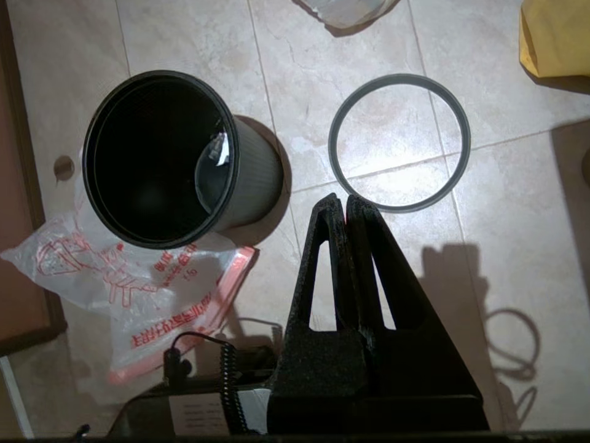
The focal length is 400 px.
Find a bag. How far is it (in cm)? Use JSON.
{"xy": [163, 291], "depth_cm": 80.7}
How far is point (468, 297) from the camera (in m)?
0.713
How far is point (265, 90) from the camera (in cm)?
80.0
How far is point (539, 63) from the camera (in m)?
0.632
